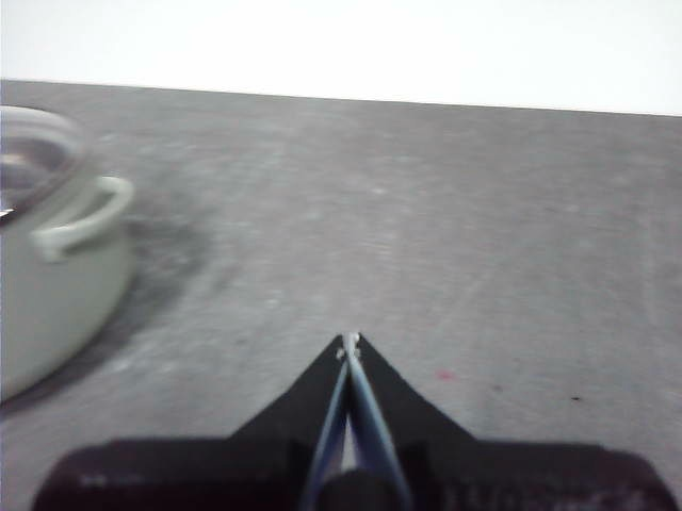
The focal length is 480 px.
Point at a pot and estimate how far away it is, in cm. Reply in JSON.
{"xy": [53, 289], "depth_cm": 31.3}
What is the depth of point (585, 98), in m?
0.709
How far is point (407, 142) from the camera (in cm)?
65.4
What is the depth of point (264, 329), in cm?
38.9
